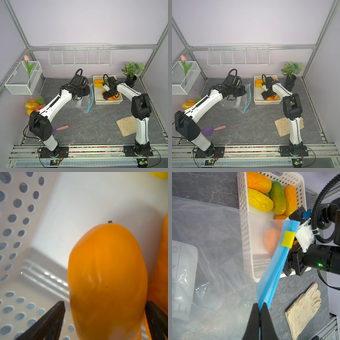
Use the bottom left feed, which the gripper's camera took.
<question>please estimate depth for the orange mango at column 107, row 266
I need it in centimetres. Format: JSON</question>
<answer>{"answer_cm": 6.9}</answer>
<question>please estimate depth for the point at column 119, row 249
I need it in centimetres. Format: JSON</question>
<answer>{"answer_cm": 6.9}</answer>
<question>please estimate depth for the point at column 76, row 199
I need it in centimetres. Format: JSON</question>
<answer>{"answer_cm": 12.3}</answer>
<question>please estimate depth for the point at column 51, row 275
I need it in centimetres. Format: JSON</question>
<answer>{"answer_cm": 15.0}</answer>
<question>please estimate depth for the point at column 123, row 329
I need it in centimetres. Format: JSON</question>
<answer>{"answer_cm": 7.1}</answer>
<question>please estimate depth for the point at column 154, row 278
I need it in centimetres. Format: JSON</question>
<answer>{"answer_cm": 9.8}</answer>
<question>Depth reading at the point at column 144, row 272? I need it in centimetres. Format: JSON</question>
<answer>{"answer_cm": 7.3}</answer>
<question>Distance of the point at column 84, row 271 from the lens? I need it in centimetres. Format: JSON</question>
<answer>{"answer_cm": 7.5}</answer>
